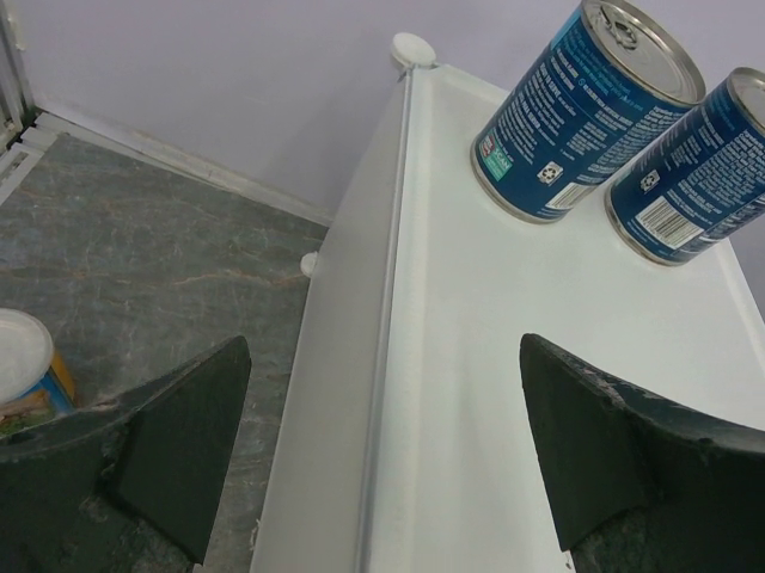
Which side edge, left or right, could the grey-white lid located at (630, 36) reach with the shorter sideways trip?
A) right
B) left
A

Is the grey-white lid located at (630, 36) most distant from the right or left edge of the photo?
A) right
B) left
B

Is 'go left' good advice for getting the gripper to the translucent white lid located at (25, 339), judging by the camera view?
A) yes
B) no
A

